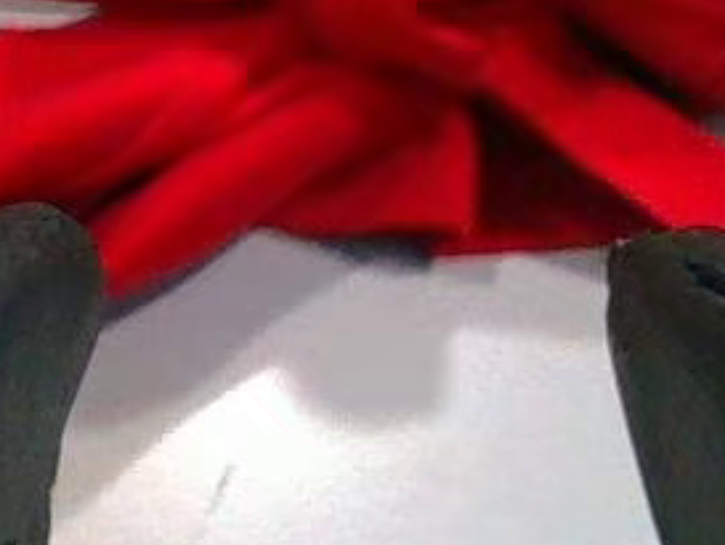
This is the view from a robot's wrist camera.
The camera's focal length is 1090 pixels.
For the surface at (389, 200) and the surface at (662, 384), which is farther from the camera? -> The surface at (389, 200).
For the surface at (636, 67) and the surface at (208, 323), which is farther from the camera? -> The surface at (636, 67).
For the surface at (306, 261) and the surface at (33, 243), which is farther from the camera? -> The surface at (306, 261).
